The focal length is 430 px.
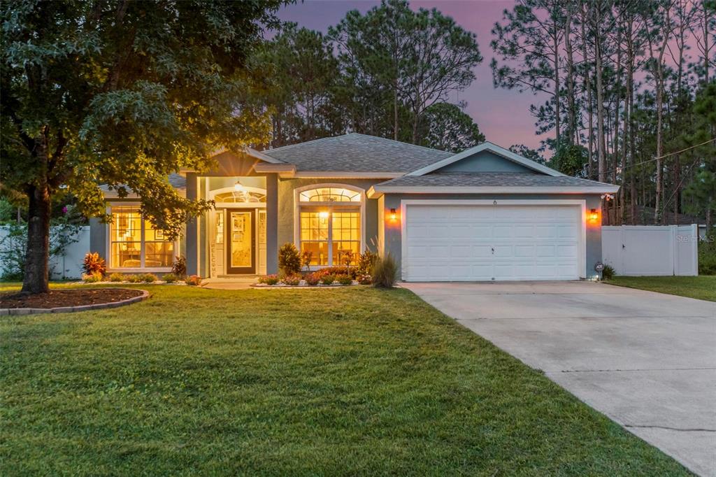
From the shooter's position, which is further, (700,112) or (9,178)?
(700,112)

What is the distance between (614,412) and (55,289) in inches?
368

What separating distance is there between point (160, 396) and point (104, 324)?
9.29 ft

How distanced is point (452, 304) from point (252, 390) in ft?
16.0

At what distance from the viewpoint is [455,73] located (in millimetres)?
23875

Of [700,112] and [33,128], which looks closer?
[33,128]

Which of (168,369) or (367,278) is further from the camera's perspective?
(367,278)

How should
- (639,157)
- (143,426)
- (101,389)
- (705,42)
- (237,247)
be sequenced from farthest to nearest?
(639,157)
(705,42)
(237,247)
(101,389)
(143,426)

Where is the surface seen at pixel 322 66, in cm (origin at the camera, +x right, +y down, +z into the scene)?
(-193, -939, 2356)

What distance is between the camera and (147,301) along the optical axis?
7.82m

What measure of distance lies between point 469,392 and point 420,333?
1918 millimetres

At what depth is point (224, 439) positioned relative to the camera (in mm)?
2689

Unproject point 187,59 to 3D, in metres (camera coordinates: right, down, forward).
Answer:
(-2.92, -3.08, 7.39)

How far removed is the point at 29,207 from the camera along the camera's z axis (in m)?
7.64

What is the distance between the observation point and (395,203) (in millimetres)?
11164

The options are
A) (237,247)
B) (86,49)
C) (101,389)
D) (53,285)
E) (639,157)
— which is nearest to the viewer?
(101,389)

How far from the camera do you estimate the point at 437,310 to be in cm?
693

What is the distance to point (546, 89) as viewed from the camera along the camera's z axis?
24.0 meters

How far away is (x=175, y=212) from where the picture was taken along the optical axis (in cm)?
888

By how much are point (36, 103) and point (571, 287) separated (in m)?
10.9

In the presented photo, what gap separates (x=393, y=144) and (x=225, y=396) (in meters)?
13.7

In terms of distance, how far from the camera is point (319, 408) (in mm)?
3139

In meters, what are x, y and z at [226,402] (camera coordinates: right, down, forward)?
(-1.00, 1.24, 3.27)
